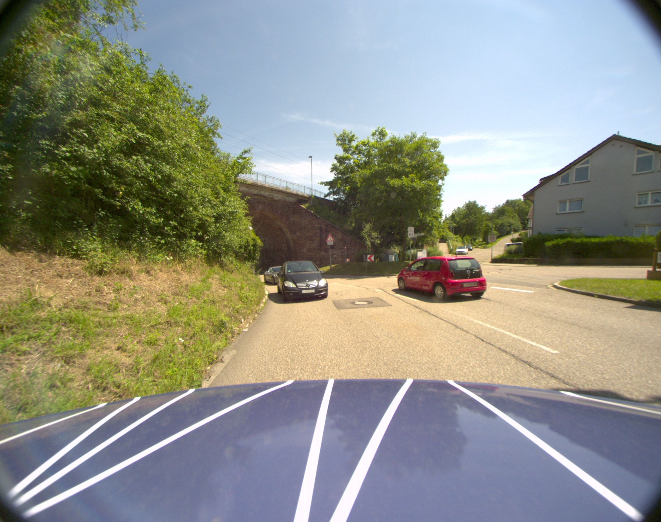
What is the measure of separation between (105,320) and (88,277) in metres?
1.00

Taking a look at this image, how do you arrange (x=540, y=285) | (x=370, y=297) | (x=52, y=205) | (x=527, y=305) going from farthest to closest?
(x=540, y=285)
(x=370, y=297)
(x=527, y=305)
(x=52, y=205)

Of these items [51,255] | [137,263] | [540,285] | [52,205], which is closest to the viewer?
[51,255]

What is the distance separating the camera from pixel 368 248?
85.1ft

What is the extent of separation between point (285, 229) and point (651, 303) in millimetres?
26648

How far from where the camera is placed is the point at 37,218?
3800 mm

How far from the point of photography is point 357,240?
86.2ft

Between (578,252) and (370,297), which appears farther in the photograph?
(578,252)

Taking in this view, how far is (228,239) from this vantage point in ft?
31.6

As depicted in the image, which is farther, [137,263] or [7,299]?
[137,263]

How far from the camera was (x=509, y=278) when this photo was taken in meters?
13.9

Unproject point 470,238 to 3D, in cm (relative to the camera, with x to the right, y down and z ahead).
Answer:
(4765, -859, 7951)

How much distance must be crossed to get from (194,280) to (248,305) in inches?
66.3

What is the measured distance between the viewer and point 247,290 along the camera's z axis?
8881 millimetres

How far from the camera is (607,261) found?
18.1 metres

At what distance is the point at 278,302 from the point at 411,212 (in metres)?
16.9

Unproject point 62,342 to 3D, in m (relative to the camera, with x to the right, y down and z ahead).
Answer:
(-3.03, 0.89, 2.60)

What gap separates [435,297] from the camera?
25.9 feet

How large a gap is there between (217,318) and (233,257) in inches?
264

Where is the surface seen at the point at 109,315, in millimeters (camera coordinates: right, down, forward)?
(-3245, 764, 3385)

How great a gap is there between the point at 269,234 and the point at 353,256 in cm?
1303

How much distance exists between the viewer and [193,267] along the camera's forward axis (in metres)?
6.99

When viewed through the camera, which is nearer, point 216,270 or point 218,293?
point 218,293
